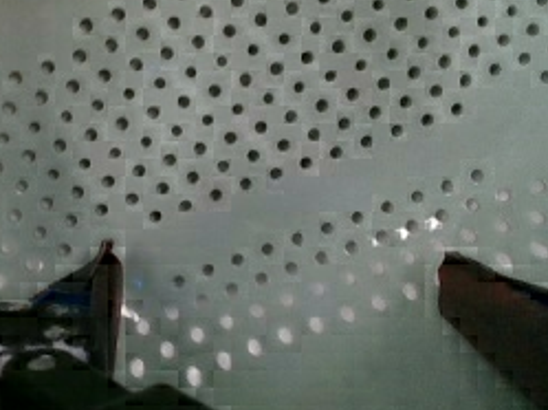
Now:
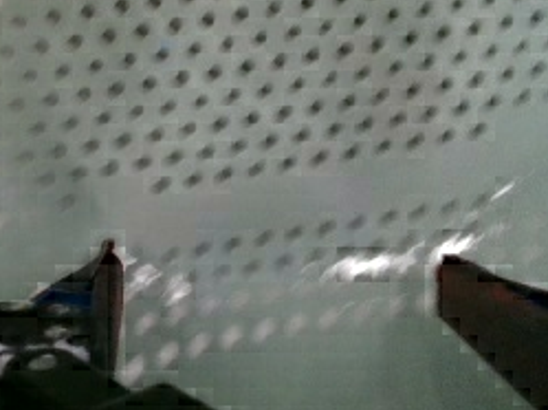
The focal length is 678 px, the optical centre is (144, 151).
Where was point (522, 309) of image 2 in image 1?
on the gripper
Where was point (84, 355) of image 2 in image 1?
on the gripper
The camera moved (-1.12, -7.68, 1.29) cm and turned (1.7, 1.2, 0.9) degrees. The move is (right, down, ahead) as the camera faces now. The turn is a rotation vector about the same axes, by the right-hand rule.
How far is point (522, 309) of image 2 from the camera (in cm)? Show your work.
In image 1: it moves with the camera, so can't triangulate
Depth ~ 13.6 cm
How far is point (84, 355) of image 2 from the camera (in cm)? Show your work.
In image 1: it moves with the camera, so can't triangulate
Depth ~ 10.7 cm
